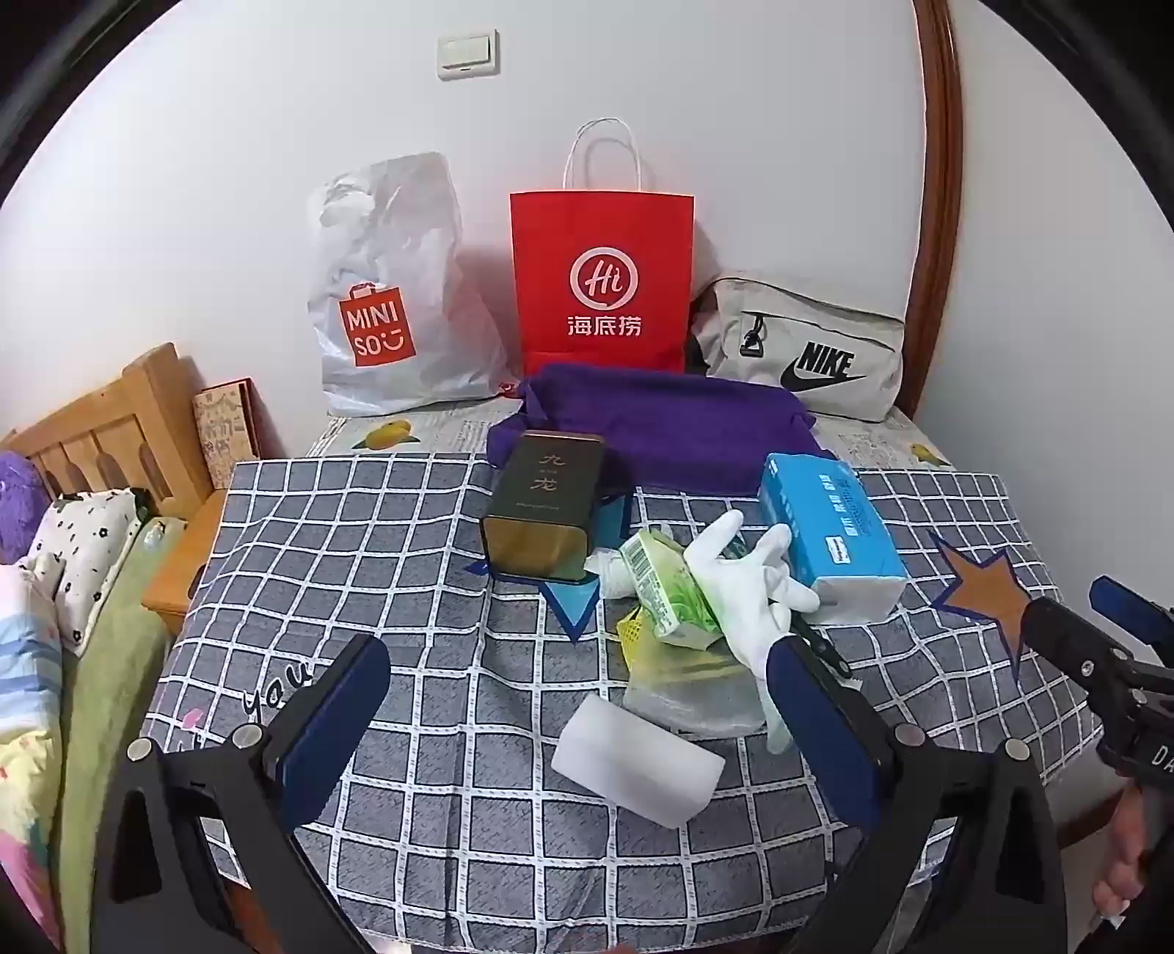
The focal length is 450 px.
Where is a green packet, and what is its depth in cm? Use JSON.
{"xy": [670, 594], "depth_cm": 25.6}
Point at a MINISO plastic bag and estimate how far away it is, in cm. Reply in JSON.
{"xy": [405, 329], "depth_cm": 46.5}
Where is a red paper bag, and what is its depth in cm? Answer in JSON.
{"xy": [601, 263], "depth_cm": 50.4}
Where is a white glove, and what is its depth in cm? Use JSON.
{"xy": [739, 591], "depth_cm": 24.3}
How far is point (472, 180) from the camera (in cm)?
52.1
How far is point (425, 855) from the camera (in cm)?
18.6
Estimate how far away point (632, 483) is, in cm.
43.4
